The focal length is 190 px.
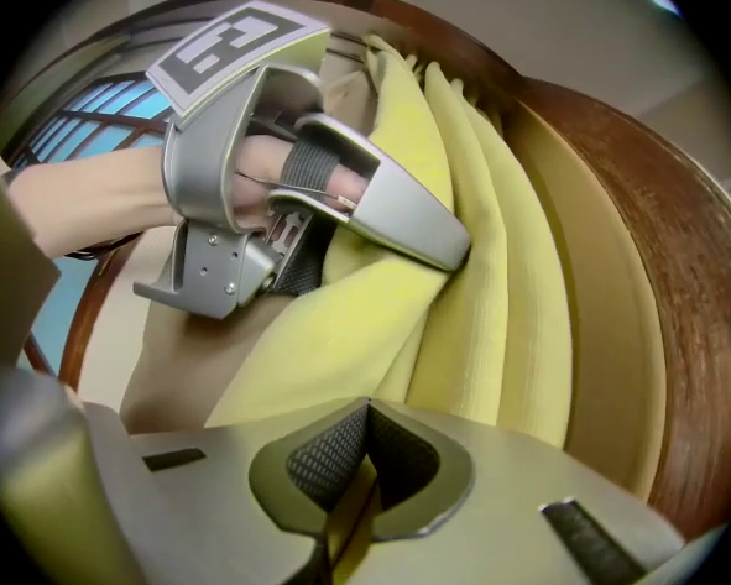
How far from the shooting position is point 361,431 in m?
0.09

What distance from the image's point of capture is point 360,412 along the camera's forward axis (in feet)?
0.30

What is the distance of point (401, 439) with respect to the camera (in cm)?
7.1

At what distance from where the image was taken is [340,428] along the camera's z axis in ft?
0.25

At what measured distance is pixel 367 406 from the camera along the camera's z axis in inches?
3.77

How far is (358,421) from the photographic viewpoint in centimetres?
9.1

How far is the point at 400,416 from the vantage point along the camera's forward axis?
7.9cm
